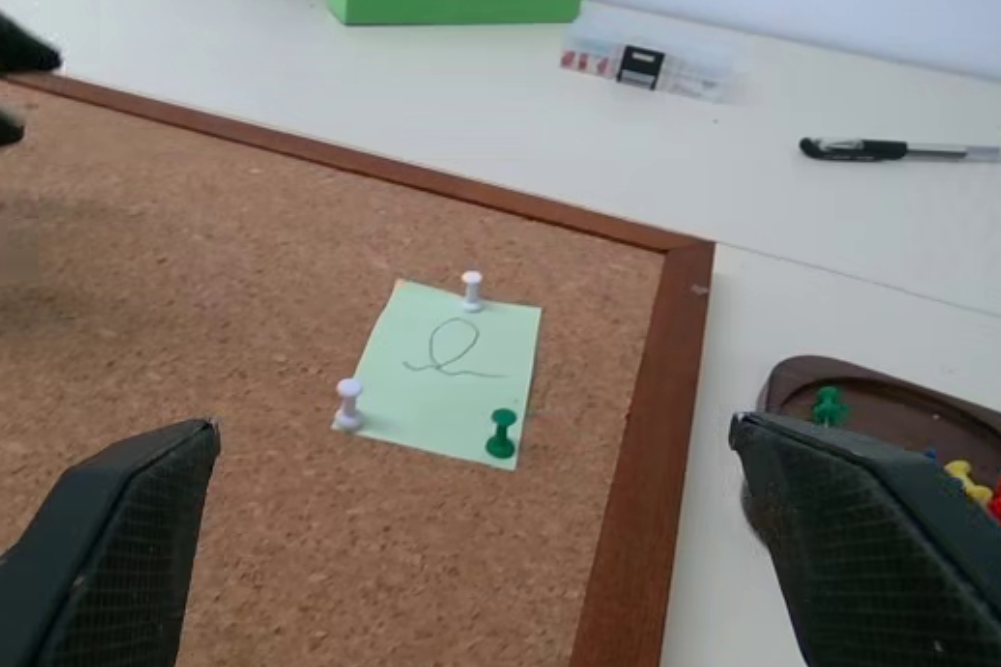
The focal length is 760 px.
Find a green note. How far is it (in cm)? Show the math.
Position in the image: (441, 364)
Opposite edges: (361, 356), (528, 389)
Apparent span = sqrt((528 - 361)**2 + (389 - 356)**2) = 170 px
Physical span ~ 5.0 cm
Distance from the camera = focal length * physical span / apparent span = 760 * 5.0 / 170 = 22.4 cm
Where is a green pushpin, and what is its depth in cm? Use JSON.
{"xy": [501, 445], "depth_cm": 20.3}
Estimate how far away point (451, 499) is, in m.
0.189
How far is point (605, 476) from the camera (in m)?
0.201
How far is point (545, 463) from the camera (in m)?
0.202
